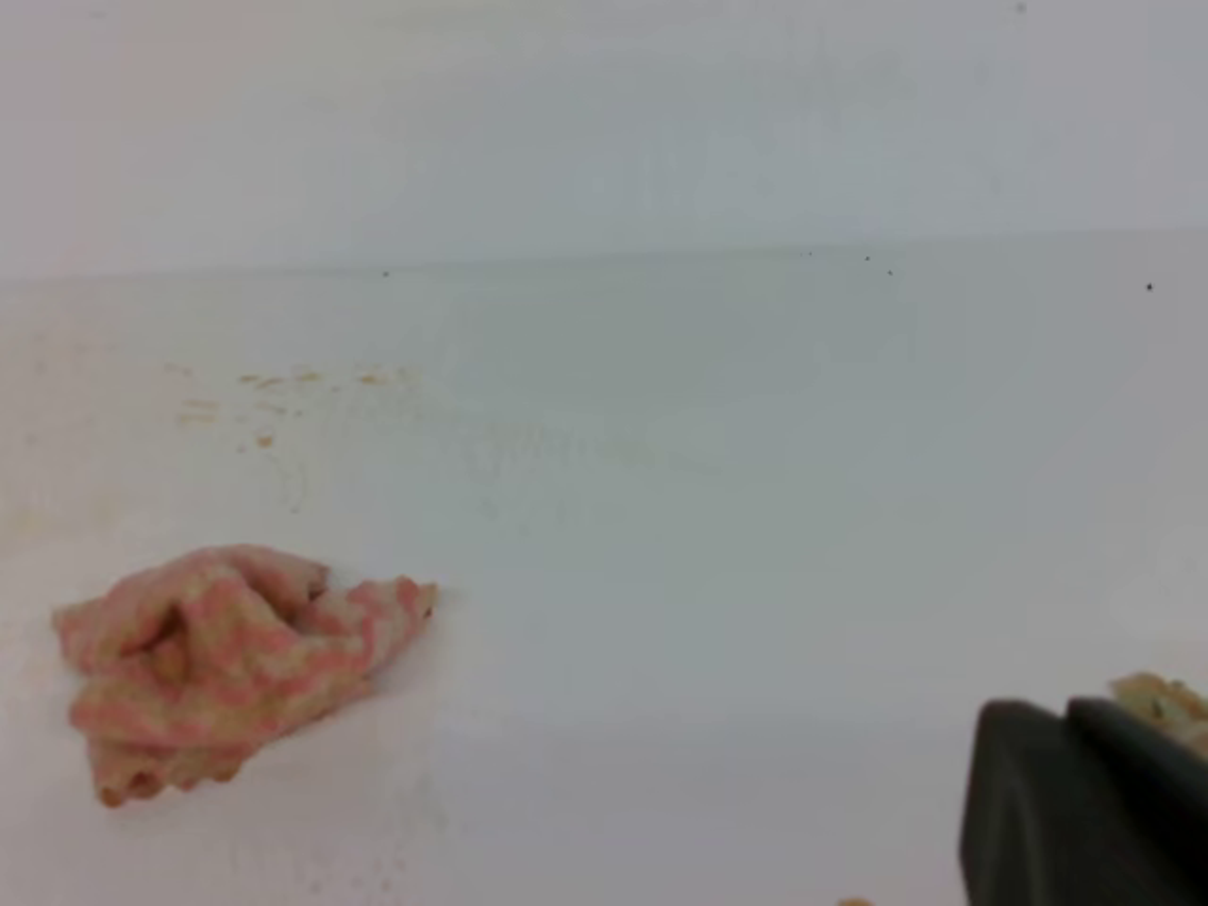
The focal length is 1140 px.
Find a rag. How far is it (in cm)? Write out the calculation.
Location: (227, 652)
Endpoints: (70, 718), (425, 585)
Size in the image = √((425 - 70)² + (718 - 585)²) = 379 px
Physical size ≈ 11.1 cm
Depth = focal length × physical size / size in the image = 1140 × 11.1 / 379 = 33.4 cm
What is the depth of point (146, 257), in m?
0.593
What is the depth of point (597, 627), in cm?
37.5
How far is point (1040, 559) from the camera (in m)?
0.403
